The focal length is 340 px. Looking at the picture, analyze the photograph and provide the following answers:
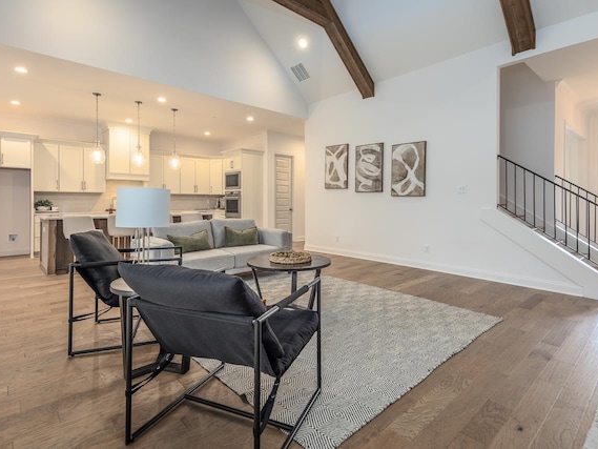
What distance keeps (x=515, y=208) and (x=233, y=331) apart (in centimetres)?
558

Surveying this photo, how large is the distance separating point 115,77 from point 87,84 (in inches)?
24.2

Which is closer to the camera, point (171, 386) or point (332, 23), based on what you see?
point (171, 386)

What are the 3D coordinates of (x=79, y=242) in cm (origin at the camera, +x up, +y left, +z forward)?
(-13, 156, 239)

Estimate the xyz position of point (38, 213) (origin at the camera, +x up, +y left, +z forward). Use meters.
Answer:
(0.20, 4.87, 6.27)

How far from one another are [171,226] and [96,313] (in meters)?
1.65

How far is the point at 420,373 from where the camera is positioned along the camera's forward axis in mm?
2170

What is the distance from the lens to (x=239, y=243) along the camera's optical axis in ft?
16.1

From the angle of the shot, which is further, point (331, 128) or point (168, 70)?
point (331, 128)

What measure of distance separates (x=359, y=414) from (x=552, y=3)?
16.0ft

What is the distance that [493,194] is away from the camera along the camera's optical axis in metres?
4.73

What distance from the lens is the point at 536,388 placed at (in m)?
2.02

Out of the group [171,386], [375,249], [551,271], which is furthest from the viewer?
[375,249]

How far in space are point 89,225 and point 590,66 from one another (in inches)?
293

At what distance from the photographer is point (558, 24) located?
4134 mm

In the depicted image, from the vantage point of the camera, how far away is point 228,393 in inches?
76.8

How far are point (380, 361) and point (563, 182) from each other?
17.1ft

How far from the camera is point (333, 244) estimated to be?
6.89m

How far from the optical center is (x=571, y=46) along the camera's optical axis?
409cm

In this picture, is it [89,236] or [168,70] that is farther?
[168,70]

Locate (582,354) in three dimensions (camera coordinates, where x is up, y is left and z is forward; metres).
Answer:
(-0.93, -2.03, 2.47)

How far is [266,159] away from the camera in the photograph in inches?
327

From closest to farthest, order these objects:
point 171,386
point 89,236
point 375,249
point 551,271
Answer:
point 171,386
point 89,236
point 551,271
point 375,249
